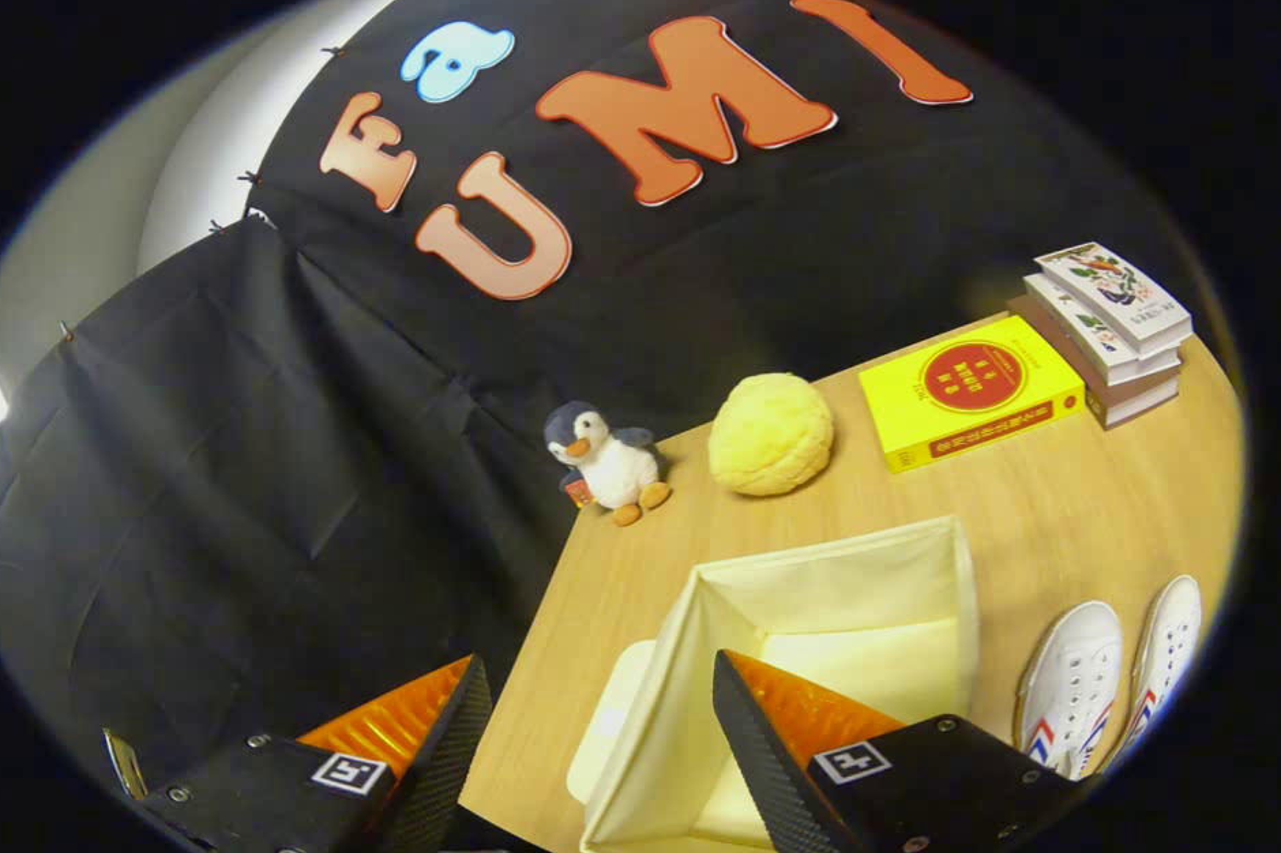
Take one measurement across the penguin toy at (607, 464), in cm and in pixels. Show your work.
Actual size ≈ 23.0 cm
Edges: (543, 431), (670, 497)
Size in the image = √((670 − 543)² + (497 − 431)²) = 143 px
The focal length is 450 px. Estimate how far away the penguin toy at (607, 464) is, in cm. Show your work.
Distance = focal length × actual size / size in the image = 450 × 23.0 / 143 = 72.4 cm
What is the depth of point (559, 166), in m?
0.557
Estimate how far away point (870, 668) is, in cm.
28.0
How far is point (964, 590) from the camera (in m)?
0.170
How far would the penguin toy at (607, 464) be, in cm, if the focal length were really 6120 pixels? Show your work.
Distance = focal length × actual size / size in the image = 6120 × 23.0 / 143 = 984.3 cm
